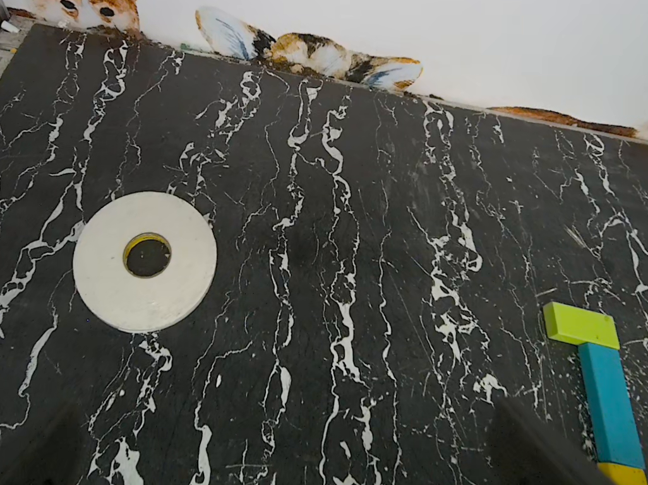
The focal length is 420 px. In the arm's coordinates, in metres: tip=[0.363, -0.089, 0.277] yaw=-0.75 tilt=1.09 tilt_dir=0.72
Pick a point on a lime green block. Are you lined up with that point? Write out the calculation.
Lime green block: at (575, 326)
Spot straight below the gripper: (221, 475)
Gap right in the image ~ 0.314 m
Gap up in the image ~ 0.107 m
Image right, in the arm's axes = (cos(yaw), sin(yaw)) = (cos(-0.75), sin(-0.75)) = (0.732, -0.682)
Image up, in the arm's axes = (-sin(yaw), cos(yaw)) = (0.682, 0.732)
Move = gap right * image right + gap up * image up = 0.314 * (0.732, -0.682) + 0.107 * (0.682, 0.732) = (0.303, -0.136) m
Target = tip + move = (0.363, -0.089) + (0.303, -0.136) = (0.666, -0.225) m
Length of the move = sqrt(0.303**2 + (-0.136)**2) = 0.332 m
Lined up (within 0.02 m)? 0.332 >= 0.02, so no
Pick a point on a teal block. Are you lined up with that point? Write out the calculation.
Teal block: at (617, 439)
Spot straight below the gripper: (221, 475)
Gap right in the image ~ 0.314 m
Gap up in the image ~ 0.021 m
Image right, in the arm's axes = (cos(yaw), sin(yaw)) = (cos(-0.75), sin(-0.75)) = (0.732, -0.682)
Image up, in the arm's axes = (-sin(yaw), cos(yaw)) = (0.682, 0.732)
Move = gap right * image right + gap up * image up = 0.314 * (0.732, -0.682) + 0.021 * (0.682, 0.732) = (0.244, -0.199) m
Target = tip + move = (0.363, -0.089) + (0.244, -0.199) = (0.607, -0.288) m
Length of the move = sqrt(0.244**2 + (-0.199)**2) = 0.315 m
Lined up (within 0.02 m)? 0.315 >= 0.02, so no
